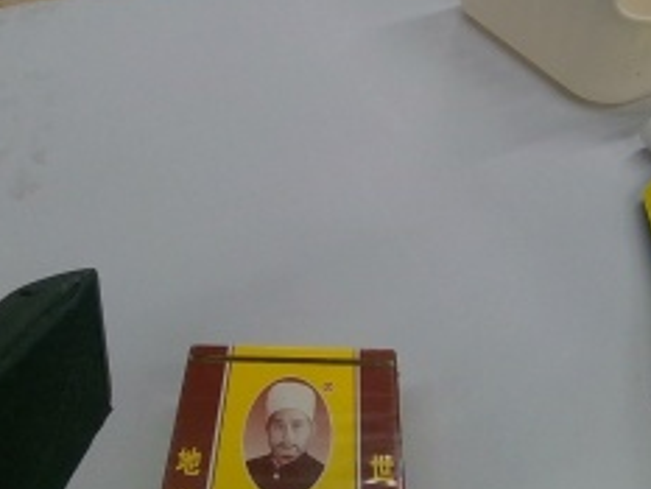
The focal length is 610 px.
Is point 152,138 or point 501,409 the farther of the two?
point 152,138

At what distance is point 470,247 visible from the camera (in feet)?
0.757

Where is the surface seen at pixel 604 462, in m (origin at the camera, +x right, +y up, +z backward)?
(0.080, -0.062, -0.173)

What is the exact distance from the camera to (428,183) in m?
0.256

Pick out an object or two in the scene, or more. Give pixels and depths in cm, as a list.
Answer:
- box (291,482): 14.4 cm

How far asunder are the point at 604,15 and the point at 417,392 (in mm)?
184

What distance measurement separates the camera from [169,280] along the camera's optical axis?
0.218m

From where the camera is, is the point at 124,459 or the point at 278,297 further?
the point at 278,297

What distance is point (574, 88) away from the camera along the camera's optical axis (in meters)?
0.294

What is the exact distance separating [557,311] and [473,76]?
0.151m

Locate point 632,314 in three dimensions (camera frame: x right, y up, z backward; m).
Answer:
(0.106, -0.024, -0.210)

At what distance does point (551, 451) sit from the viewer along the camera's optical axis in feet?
0.573

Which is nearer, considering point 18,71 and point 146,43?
point 18,71

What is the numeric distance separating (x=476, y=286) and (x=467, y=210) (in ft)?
0.129

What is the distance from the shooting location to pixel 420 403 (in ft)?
0.607

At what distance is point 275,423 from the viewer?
155mm

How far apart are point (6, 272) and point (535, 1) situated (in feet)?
0.865

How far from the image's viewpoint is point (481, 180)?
0.259m
